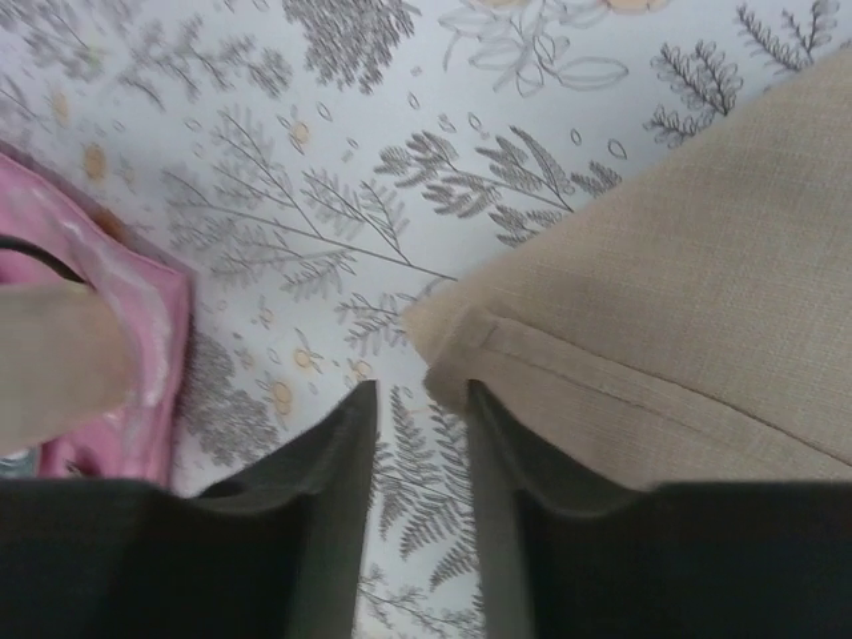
Input: Compute the lateral displacement of the beige napkin at <667, 333> from the center of the fingertips. In cm, please.
Output: Right by 7.0 cm.
Input: How far forward of the tool tip is the beige napkin at <667, 333>, along the tool axis? In cm, please.
Output: Roughly 1.2 cm.
